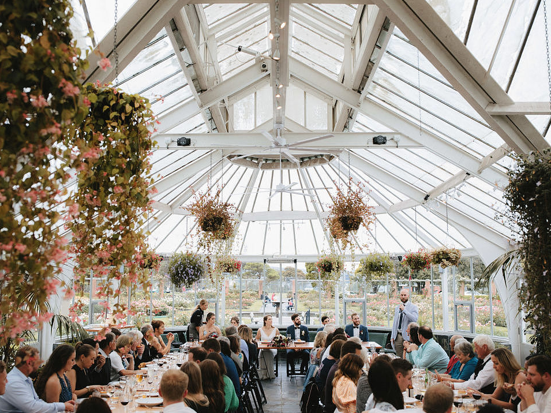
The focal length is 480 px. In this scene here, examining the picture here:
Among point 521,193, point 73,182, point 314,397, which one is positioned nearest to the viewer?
point 521,193

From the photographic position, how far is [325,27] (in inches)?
304

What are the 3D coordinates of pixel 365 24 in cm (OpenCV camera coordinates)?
(128, -260, 690)

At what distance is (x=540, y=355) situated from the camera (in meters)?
4.35

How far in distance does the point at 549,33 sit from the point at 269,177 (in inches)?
410

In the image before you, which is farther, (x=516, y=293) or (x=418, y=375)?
(x=516, y=293)

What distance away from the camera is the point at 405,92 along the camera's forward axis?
7.66 m

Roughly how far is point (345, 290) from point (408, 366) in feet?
37.8

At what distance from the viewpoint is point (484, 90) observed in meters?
5.85

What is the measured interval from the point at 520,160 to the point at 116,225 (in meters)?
4.05

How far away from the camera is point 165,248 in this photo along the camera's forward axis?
52.4ft

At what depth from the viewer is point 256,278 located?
17007 mm

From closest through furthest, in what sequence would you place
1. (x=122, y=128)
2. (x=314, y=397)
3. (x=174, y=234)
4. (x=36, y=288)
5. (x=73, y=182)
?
(x=36, y=288) → (x=122, y=128) → (x=314, y=397) → (x=73, y=182) → (x=174, y=234)

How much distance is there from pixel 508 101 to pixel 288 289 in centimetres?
1209

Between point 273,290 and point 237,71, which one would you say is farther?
point 273,290

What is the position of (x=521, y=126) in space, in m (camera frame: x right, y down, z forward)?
(3.11, -1.02, 6.16)

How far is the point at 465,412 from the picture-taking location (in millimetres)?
4724

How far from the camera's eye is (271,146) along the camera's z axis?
30.2ft

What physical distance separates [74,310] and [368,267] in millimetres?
10671

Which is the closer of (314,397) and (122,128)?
(122,128)

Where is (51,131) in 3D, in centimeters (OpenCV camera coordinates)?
(-83, -28, 177)

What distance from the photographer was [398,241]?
15.3 meters

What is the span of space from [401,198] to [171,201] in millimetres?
6389
